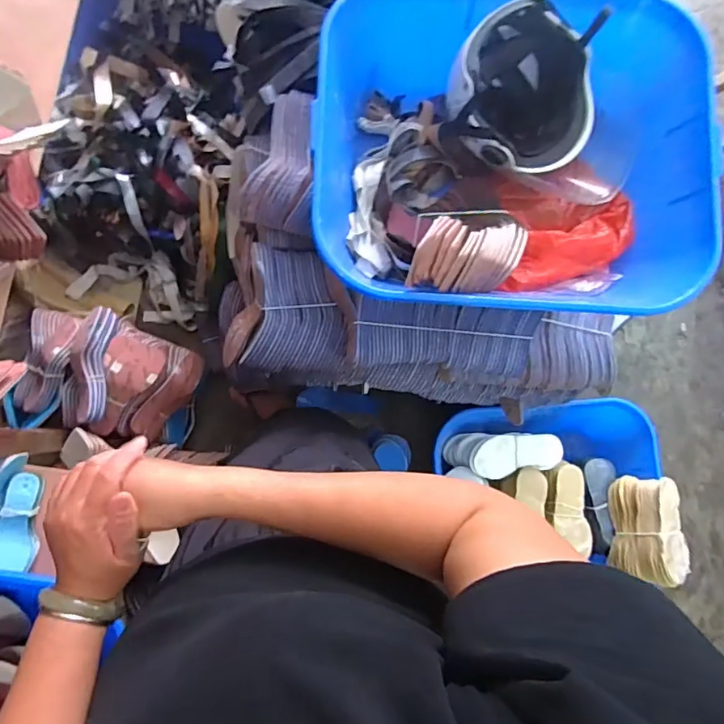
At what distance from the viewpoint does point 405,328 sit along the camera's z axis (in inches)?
35.97

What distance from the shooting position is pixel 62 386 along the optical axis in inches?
39.78

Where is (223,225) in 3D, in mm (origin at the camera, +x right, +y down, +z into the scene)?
(-325, -315, 1150)

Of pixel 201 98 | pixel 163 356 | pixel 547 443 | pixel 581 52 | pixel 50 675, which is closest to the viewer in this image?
pixel 50 675

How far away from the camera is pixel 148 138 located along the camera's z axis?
1105 millimetres

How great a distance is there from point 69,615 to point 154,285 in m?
1.037

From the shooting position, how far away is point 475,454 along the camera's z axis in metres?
1.327

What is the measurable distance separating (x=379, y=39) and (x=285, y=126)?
21.0cm

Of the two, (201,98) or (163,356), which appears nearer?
(163,356)

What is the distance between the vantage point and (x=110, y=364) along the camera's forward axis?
0.978 m

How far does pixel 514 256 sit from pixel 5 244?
851mm

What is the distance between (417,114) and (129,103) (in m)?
0.682

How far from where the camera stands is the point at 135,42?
4.224 feet

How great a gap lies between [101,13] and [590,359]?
1409 mm

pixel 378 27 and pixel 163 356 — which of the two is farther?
pixel 163 356

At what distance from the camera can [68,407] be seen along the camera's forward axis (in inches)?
39.34

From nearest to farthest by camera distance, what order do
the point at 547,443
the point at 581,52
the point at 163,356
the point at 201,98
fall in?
1. the point at 581,52
2. the point at 163,356
3. the point at 201,98
4. the point at 547,443

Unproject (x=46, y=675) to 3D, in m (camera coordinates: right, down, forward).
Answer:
(-0.240, 0.238, 0.347)

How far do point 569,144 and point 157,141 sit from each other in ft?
2.779

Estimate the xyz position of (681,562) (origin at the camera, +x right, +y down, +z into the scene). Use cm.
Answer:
(74.8, 47.9, 126.2)

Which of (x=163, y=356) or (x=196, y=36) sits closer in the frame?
(x=163, y=356)

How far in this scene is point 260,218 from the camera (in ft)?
2.991

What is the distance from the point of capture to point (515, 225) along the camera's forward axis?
84.2 centimetres
